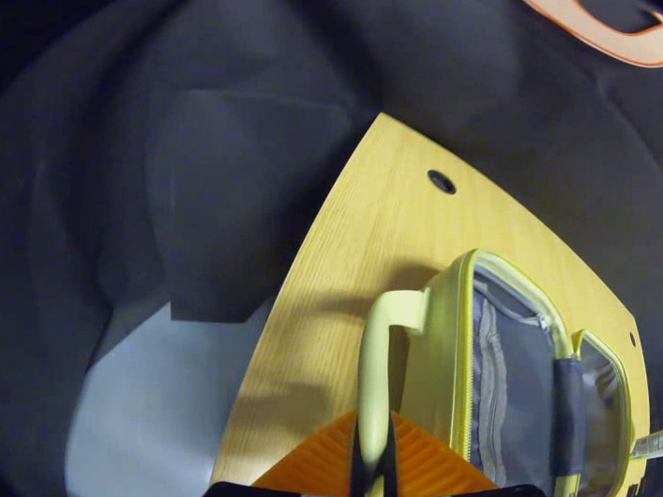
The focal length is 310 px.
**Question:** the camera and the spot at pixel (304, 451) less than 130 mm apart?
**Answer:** Yep.

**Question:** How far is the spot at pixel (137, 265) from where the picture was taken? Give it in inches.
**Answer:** 24.9 in from the camera.

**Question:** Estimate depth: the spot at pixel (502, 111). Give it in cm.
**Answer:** Around 39.9 cm.

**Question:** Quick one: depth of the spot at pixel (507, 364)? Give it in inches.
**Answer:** The spot at pixel (507, 364) sits about 8.4 in away.

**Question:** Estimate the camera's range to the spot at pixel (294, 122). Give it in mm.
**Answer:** It's about 496 mm away.

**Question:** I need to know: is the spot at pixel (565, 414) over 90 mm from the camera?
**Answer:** Yep.

